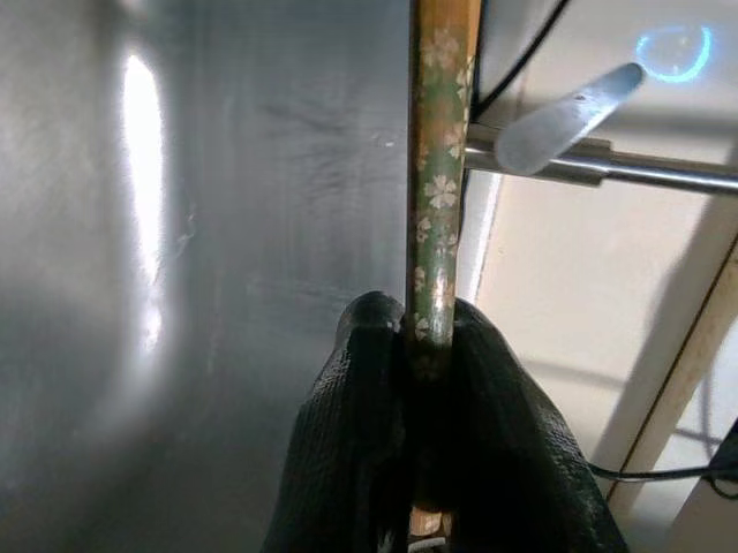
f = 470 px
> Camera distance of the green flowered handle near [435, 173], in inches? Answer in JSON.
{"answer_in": 2.7}
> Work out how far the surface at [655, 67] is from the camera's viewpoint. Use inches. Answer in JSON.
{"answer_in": 11.4}
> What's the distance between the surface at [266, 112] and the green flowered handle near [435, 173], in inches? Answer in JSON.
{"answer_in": 8.3}
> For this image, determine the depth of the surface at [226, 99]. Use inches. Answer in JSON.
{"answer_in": 10.1}
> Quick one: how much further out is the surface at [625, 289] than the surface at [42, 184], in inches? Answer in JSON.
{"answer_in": 5.1}
